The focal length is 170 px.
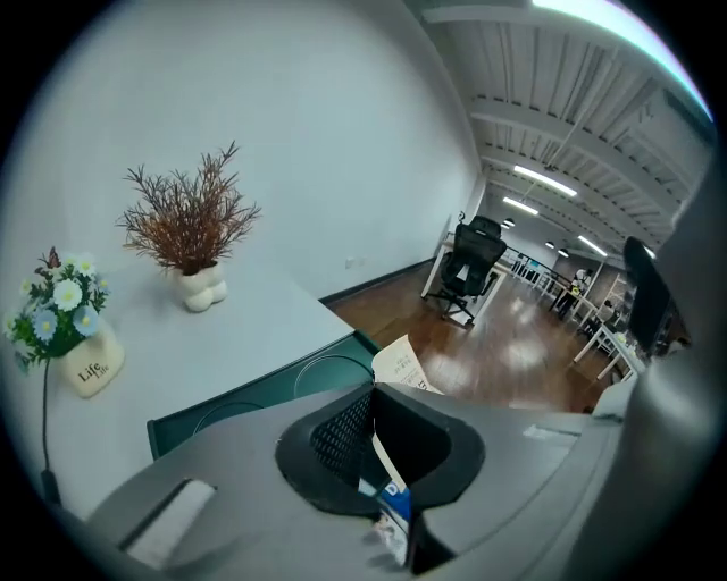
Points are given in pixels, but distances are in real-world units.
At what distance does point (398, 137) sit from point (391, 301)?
1.497 metres

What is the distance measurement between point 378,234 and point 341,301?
729 mm

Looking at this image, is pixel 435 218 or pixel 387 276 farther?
pixel 435 218

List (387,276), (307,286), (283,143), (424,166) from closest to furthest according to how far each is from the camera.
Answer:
(283,143) < (307,286) < (424,166) < (387,276)

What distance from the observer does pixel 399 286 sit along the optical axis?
2.081 m

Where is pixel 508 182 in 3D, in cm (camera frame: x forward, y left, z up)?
(304.8, -348.0, 269.0)

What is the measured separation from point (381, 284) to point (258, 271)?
5.494 feet

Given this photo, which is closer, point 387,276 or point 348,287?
point 348,287

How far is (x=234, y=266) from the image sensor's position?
0.405 m

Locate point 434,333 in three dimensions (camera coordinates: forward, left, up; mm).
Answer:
(1479, -619, -385)

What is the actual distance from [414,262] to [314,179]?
6.647ft

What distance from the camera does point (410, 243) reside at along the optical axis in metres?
2.169

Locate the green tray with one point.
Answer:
(250,397)

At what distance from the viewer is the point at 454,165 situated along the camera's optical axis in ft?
6.611

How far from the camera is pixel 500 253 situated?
122.6cm

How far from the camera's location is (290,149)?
2.158 feet

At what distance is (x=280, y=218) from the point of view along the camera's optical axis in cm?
82.9

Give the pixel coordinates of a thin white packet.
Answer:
(403, 367)

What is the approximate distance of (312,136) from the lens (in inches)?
27.22
